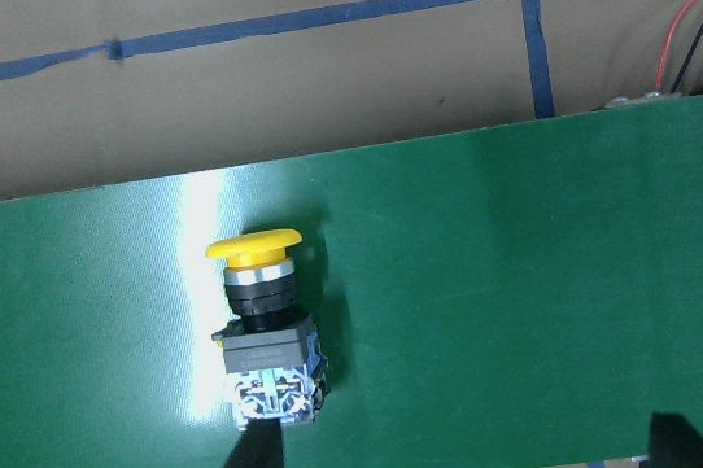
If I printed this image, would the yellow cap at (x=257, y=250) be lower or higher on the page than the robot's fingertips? Higher.
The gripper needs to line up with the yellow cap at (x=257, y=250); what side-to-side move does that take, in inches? Left by 3.1 in.
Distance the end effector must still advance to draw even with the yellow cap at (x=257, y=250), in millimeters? Around 92 mm.
